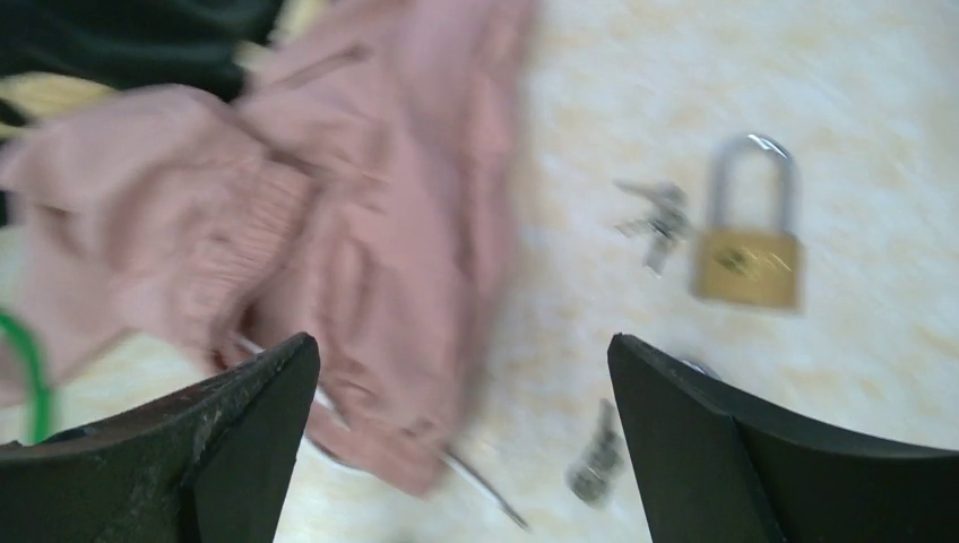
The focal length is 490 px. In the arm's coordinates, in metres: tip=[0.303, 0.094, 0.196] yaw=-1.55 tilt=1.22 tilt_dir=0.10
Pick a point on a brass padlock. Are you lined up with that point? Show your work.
Brass padlock: pixel (750, 259)
Spot straight below the gripper: (532, 399)
Offset right in the picture ≈ 0.139 m
Offset up in the picture ≈ 0.079 m
Picture right, in the arm's axes = (cos(yaw), sin(yaw)) = (cos(-1.55), sin(-1.55)) = (0.021, -1.000)
Picture up, in the arm's axes = (-sin(yaw), cos(yaw)) = (1.000, 0.021)
Move = offset right · picture right + offset up · picture up = 0.139 · (0.021, -1.000) + 0.079 · (1.000, 0.021) = (0.082, -0.137) m
New position = tip + move = (0.303, 0.094) + (0.082, -0.137) = (0.385, -0.043) m
Length of the move = √(0.082² + (-0.137)²) = 0.160 m
Lined up (within 0.02 m)? 0.160 ≥ 0.02, so no
